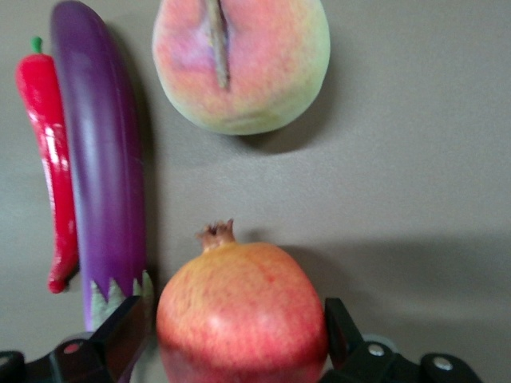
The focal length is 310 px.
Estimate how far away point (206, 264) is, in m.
0.137
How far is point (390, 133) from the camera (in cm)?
17.0
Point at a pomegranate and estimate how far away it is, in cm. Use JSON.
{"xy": [240, 318], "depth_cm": 11.8}
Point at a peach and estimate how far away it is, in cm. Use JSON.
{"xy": [242, 64], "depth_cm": 12.2}
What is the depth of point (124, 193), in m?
0.180
